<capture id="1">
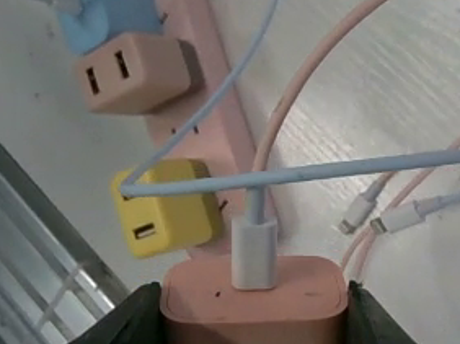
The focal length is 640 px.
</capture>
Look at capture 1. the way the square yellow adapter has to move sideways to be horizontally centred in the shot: right.
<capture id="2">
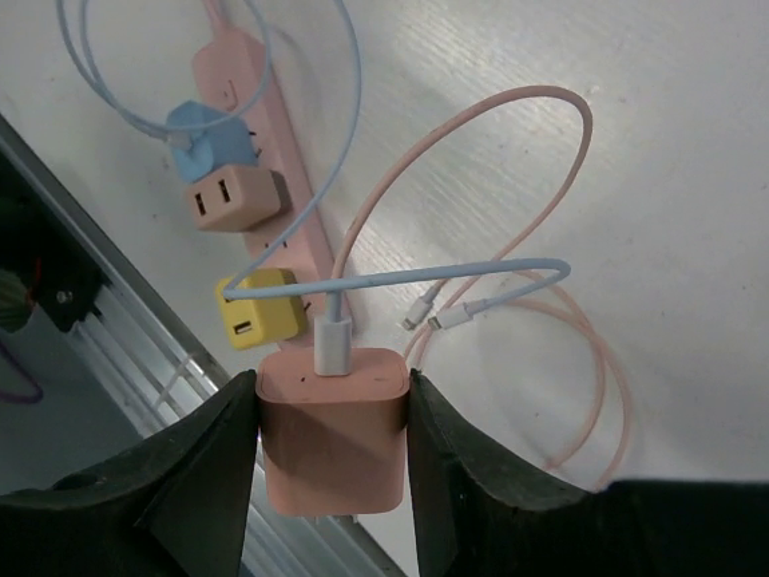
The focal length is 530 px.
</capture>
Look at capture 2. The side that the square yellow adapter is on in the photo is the left.
